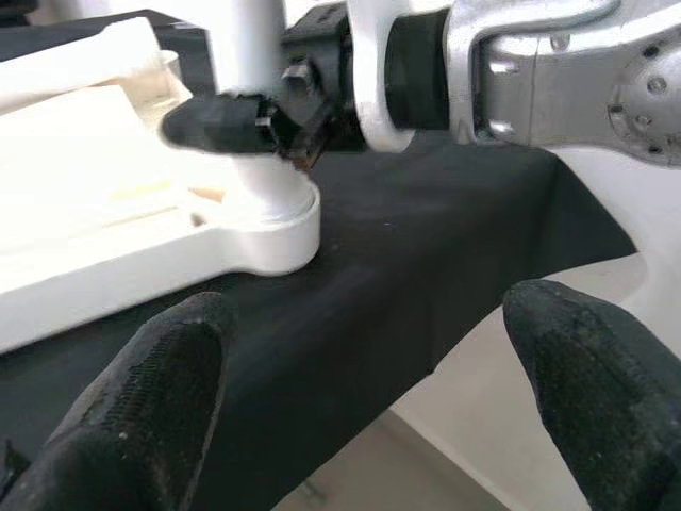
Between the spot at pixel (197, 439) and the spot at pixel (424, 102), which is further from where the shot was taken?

The spot at pixel (424, 102).

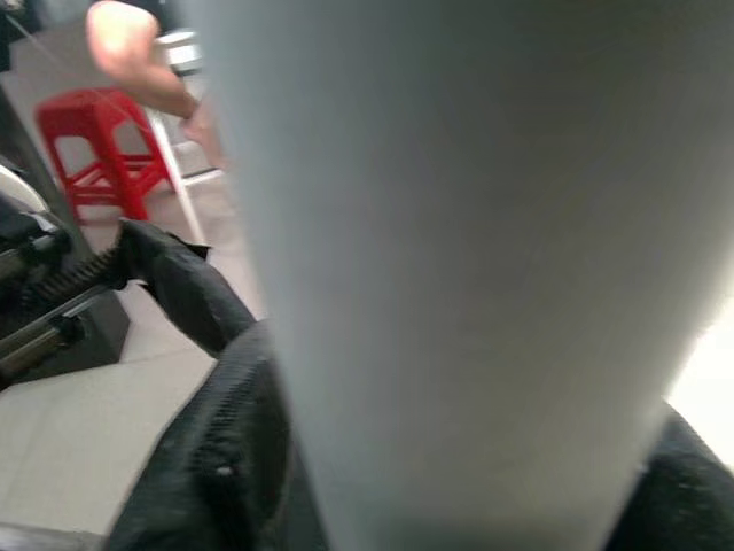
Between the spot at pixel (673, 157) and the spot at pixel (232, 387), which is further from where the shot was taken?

The spot at pixel (232, 387).

